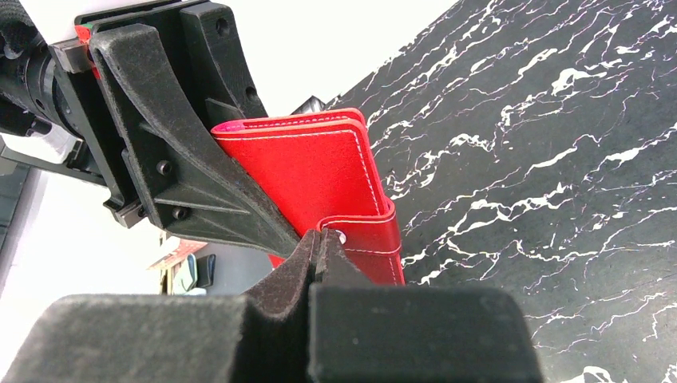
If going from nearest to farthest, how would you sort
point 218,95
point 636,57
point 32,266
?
point 218,95
point 636,57
point 32,266

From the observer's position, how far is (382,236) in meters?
0.139

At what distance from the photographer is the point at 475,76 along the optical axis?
529mm

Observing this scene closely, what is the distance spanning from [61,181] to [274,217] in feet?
8.820

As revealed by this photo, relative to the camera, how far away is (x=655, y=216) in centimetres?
34.5

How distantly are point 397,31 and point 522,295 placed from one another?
1.724 feet

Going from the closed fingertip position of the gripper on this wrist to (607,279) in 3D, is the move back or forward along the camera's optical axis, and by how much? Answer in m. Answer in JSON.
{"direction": "forward", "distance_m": 0.203}

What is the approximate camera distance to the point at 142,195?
167 mm

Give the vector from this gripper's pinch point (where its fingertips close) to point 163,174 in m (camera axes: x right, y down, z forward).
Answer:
(-0.075, -0.027, 0.012)

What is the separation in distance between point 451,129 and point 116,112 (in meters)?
0.472

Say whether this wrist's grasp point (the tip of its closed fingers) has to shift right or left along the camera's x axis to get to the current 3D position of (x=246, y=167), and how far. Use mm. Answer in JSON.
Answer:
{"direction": "left", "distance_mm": 33}

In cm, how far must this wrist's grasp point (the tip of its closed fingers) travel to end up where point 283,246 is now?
2.7

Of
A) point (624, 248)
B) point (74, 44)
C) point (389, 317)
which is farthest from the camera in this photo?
point (624, 248)

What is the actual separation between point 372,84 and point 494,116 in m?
0.259

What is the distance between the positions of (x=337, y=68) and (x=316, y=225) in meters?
0.635

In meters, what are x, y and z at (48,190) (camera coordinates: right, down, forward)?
(-1.790, -0.029, 2.105)

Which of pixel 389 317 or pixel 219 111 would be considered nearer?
pixel 389 317

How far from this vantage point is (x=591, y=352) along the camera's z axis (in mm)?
343

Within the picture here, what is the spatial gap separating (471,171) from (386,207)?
38.8cm

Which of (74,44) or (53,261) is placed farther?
(53,261)

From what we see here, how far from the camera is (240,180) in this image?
0.501 ft

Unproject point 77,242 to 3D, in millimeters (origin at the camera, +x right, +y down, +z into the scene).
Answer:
(-1570, 283, 2057)

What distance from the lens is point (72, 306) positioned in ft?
0.106

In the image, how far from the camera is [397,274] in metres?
0.151

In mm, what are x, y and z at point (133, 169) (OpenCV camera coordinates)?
(-93, -12, 156)

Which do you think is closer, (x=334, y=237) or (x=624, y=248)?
(x=334, y=237)

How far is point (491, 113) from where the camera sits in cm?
49.2
